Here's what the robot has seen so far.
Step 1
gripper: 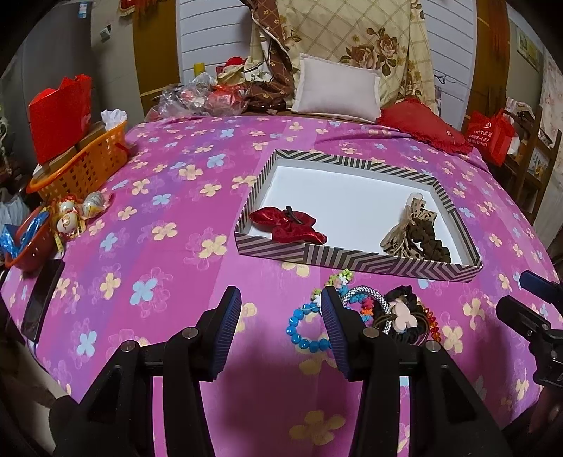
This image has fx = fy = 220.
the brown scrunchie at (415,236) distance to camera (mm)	236
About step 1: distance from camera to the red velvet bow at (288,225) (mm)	226
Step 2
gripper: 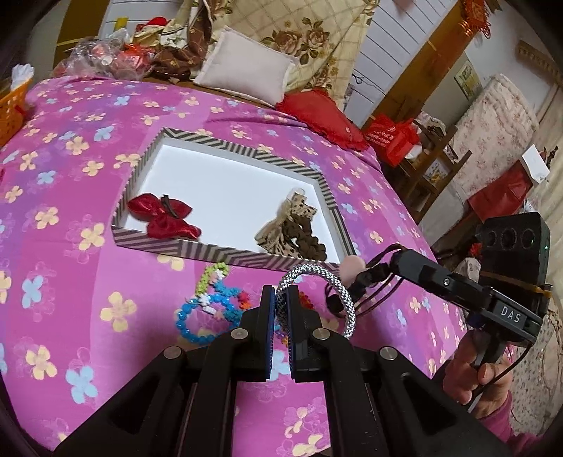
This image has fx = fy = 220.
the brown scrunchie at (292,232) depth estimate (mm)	289
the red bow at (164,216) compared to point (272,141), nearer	red bow at (164,216)
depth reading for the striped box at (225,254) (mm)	225
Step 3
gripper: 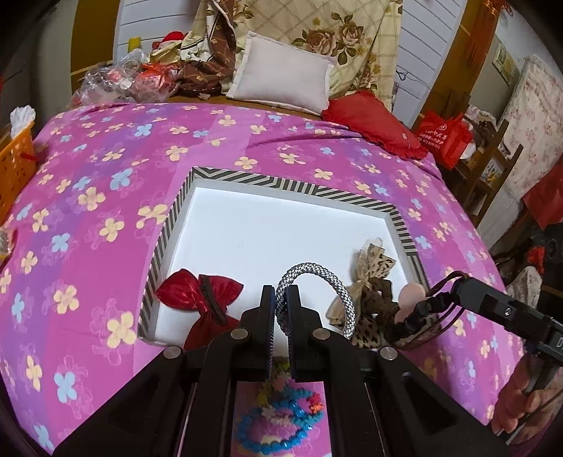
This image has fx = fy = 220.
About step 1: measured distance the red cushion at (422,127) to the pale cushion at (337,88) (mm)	403
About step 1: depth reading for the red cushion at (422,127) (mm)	606
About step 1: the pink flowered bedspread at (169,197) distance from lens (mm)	338
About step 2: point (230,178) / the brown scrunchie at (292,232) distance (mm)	143
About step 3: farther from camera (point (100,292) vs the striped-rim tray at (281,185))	striped-rim tray at (281,185)
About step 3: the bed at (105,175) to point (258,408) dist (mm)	386
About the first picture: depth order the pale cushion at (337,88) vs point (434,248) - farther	pale cushion at (337,88)
